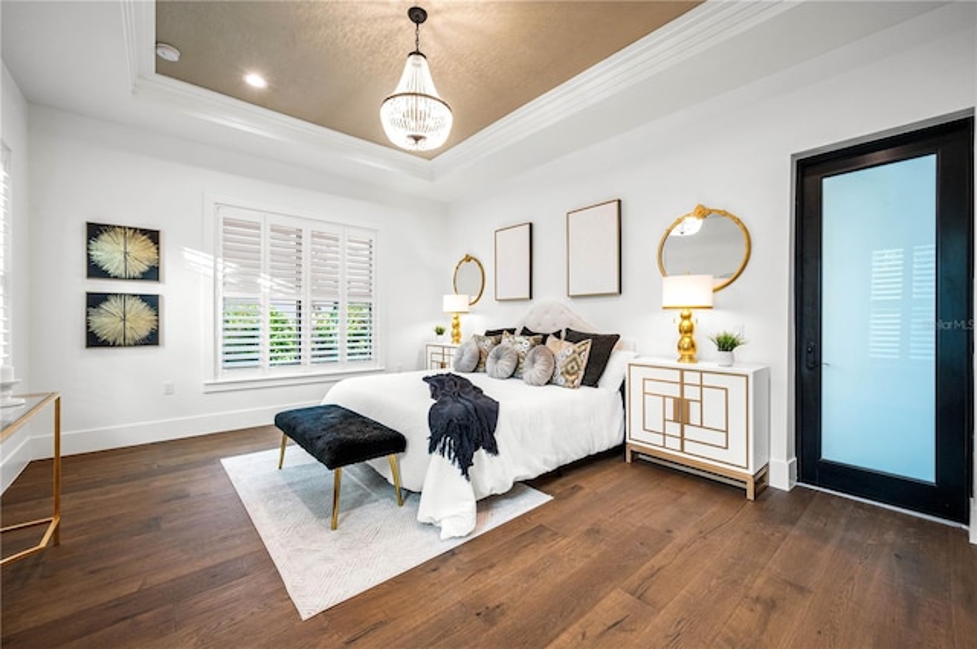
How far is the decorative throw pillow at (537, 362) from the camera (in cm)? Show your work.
Edges: (538, 345), (537, 386)
True span ~ 35.1 cm
Span in the image = sqrt((538 - 537)**2 + (386 - 345)**2) = 41 px
Focal length ~ 420 px
Depth = focal length * true span / span in the image = 420 * 35.1 / 41 = 359.6 cm
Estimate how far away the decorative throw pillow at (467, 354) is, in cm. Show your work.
Edges: (468, 340), (468, 373)
True span ~ 33.5 cm
Span in the image = 373 - 340 = 33 px
Depth = focal length * true span / span in the image = 420 * 33.5 / 33 = 426.4 cm
